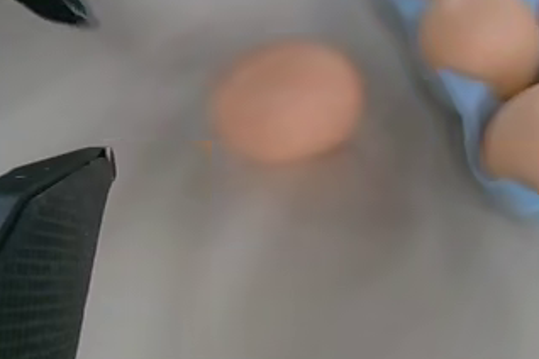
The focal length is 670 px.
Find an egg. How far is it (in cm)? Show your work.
Position in the image: (288, 99)
Edges: (210, 116), (363, 88)
Size in pixels = sqrt((363 - 210)^2 + (116 - 88)^2) = 156 px
True size: about 5.1 cm
Distance from the camera = focal length * true size / size in pixels = 670 * 5.1 / 156 = 21.9 cm
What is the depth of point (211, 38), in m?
0.281
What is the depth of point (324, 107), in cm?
21.3
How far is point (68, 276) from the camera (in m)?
0.084
